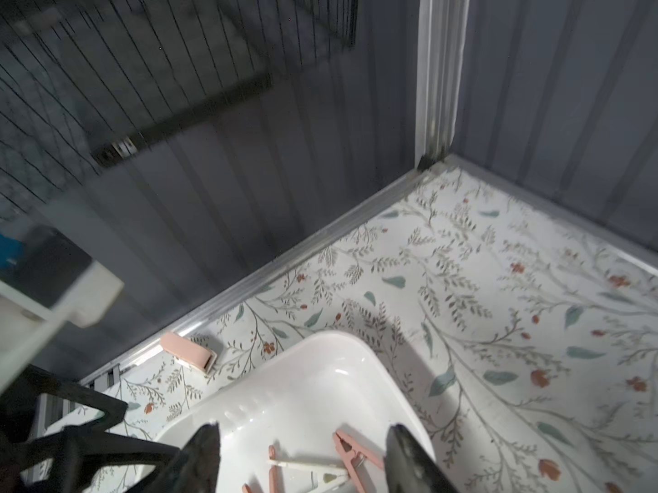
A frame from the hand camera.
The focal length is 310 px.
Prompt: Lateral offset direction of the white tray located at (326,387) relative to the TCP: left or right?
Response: Right.

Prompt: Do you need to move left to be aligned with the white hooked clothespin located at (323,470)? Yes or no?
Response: No.

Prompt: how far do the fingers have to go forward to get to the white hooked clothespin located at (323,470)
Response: ~11.5 cm.

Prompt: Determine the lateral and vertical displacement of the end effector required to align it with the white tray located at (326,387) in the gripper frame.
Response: Right: 2.0 cm and down: 16.8 cm.

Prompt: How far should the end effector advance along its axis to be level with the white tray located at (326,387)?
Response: ~18.0 cm.

